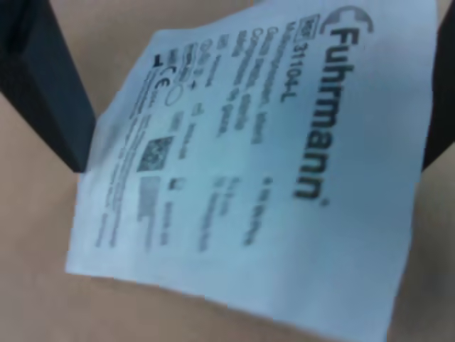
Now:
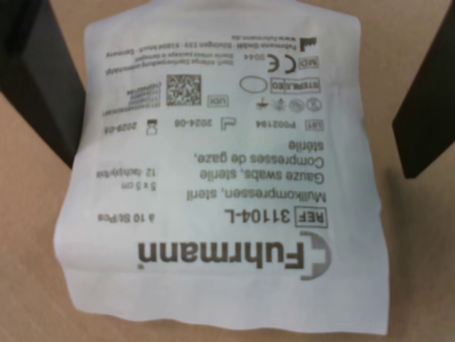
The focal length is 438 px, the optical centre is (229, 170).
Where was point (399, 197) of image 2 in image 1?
out of view
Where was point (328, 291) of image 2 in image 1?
out of view
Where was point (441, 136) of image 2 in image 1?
out of view
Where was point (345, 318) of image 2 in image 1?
out of view
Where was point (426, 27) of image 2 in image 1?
out of view
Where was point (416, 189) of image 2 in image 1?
out of view
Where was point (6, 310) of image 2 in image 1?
out of view
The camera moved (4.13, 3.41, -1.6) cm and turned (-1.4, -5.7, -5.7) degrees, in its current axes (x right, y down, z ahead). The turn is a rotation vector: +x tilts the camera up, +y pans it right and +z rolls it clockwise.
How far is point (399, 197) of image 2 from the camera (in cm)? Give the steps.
Match in image 1: out of view, so can't triangulate
Depth by eye ≈ 12.8 cm
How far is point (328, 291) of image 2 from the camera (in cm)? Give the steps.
Match in image 1: out of view, so can't triangulate
Depth by eye ≈ 9.4 cm
